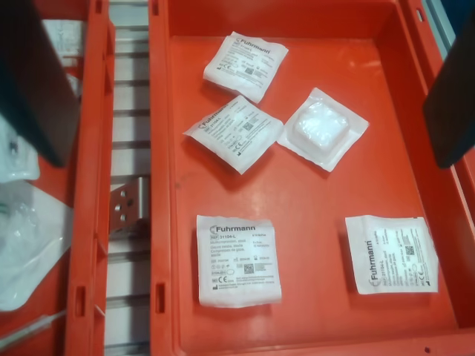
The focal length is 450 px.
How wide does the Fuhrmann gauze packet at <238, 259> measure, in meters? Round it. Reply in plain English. The physical width of the Fuhrmann gauze packet at <238, 259> comes out to 0.07 meters.
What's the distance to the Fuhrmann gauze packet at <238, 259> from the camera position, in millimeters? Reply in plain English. Relative to the camera, the Fuhrmann gauze packet at <238, 259> sits at a depth of 397 millimeters.
